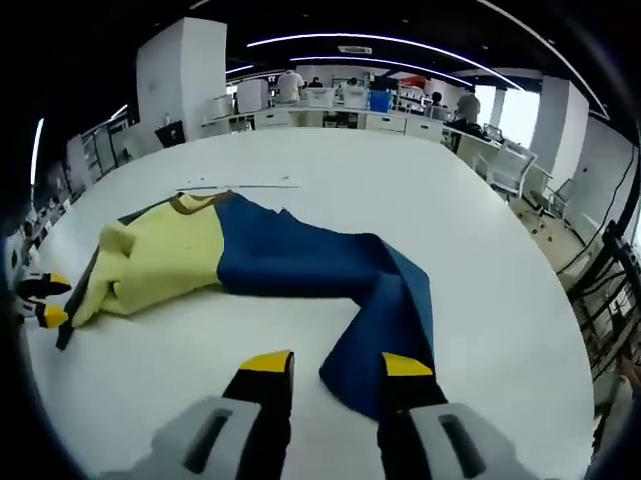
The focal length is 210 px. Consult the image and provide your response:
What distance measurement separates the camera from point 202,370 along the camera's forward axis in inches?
4.86

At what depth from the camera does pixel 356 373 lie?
124 millimetres

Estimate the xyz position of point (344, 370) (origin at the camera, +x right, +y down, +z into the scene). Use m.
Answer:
(0.008, 0.076, 0.125)

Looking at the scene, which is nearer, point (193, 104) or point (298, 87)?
point (193, 104)

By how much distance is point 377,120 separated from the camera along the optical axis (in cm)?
175.1

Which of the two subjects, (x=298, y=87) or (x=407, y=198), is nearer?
(x=407, y=198)

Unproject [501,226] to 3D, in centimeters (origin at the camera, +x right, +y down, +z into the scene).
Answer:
(30.4, -5.3, 28.7)

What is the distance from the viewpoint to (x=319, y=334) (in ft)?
0.52

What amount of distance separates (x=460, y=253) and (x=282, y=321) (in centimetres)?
21.9

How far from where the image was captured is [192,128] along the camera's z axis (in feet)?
6.09

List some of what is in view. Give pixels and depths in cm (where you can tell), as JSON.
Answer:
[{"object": "thin flat white sheet", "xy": [245, 184], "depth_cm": 35.1}, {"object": "blue sleeve", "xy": [386, 320]}, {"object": "table", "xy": [471, 230], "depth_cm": 26.8}]

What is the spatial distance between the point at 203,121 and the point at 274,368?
10.136ft

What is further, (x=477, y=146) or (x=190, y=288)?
(x=477, y=146)

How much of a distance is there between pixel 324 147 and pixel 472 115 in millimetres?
4331

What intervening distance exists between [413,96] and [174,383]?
6270 millimetres

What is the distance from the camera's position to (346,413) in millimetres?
112

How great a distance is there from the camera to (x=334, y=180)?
359 millimetres

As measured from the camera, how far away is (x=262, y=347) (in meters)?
0.15
